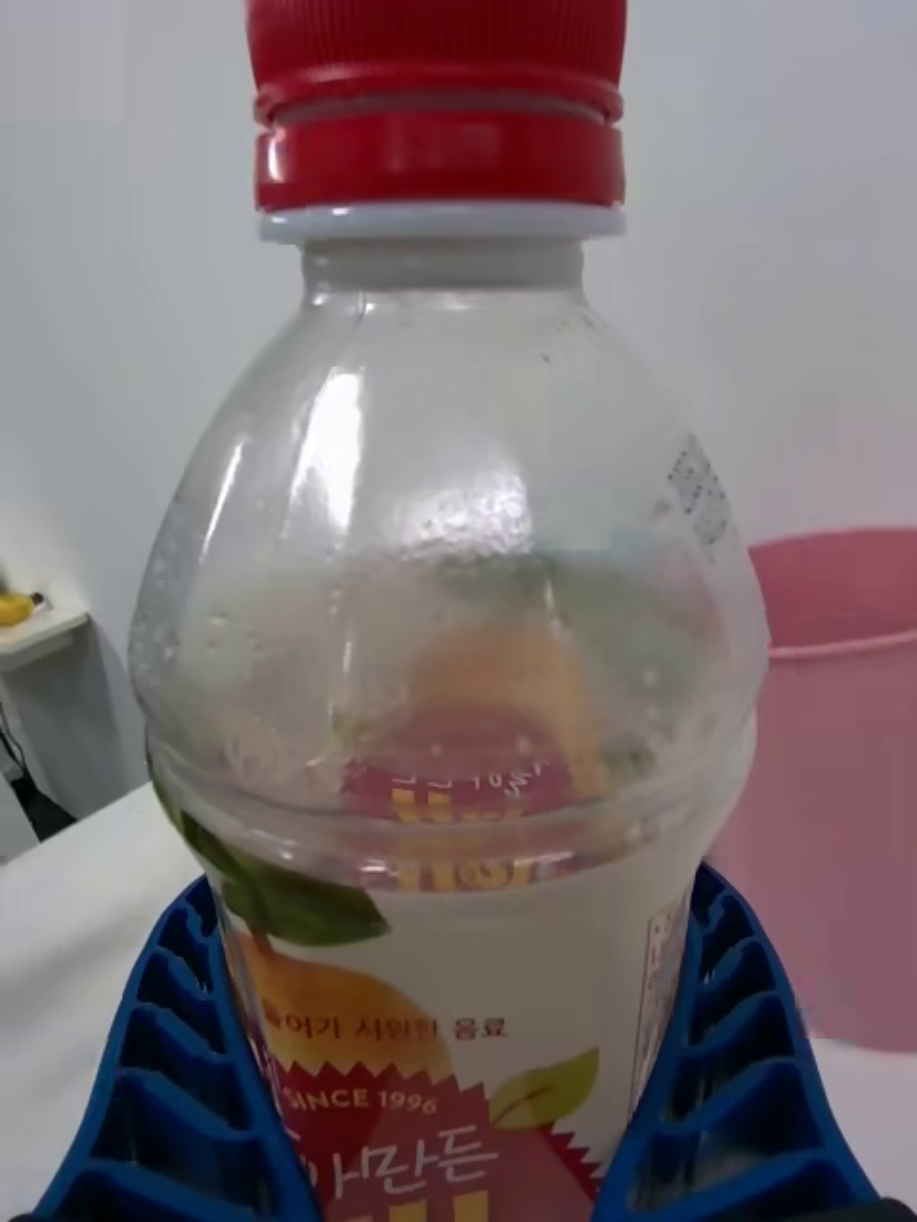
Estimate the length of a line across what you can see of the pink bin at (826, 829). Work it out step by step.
Physical size ≈ 26.2 cm
Edge pixels: (814, 537), (814, 1032)
Apparent size = 1032 - 537 = 495 px
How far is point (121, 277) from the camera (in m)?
0.877
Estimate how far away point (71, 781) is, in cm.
216.5
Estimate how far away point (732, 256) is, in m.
0.417
